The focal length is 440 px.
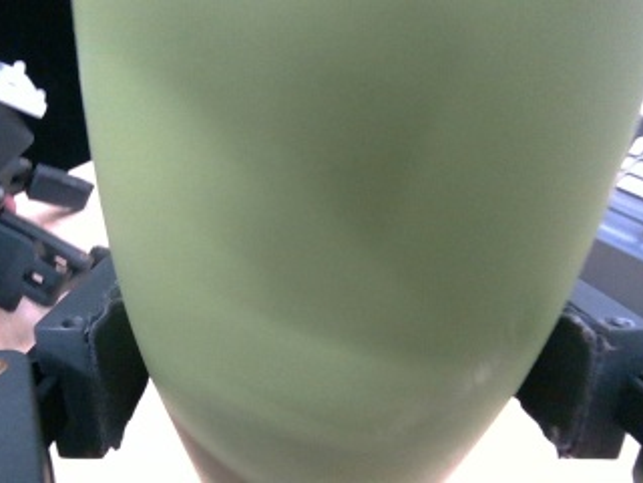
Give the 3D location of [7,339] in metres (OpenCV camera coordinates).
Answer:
(-0.179, 0.056, 0.233)

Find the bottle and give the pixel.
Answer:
(360,202)

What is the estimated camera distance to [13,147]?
0.191 m

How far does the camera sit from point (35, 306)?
250mm

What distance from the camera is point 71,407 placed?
0.219ft

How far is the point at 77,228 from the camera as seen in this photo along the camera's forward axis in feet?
0.980

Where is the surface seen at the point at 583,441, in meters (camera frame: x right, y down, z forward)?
(0.043, 0.033, 0.075)

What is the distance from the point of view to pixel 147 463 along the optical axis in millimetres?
190

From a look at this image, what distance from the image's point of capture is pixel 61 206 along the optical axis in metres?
0.293

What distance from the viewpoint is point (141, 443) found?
0.641 ft

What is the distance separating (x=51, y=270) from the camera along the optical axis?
0.196 m
